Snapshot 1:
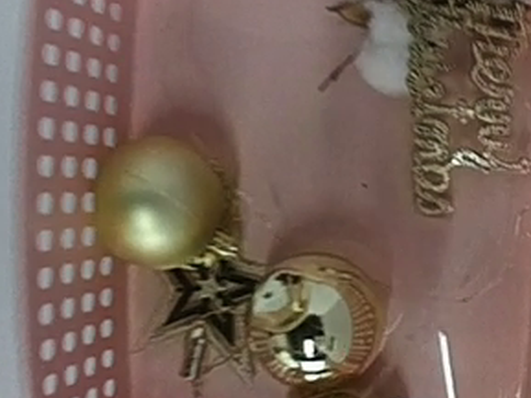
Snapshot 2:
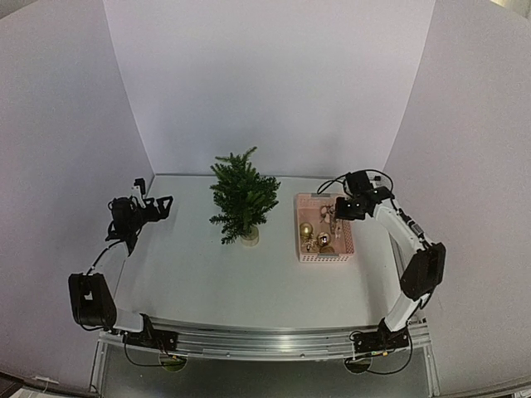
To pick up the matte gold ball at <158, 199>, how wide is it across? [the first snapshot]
Roughly 5.6 centimetres

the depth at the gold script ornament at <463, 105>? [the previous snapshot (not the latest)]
Roughly 26.4 centimetres

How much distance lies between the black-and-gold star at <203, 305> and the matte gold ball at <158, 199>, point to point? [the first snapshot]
Roughly 6.4 centimetres

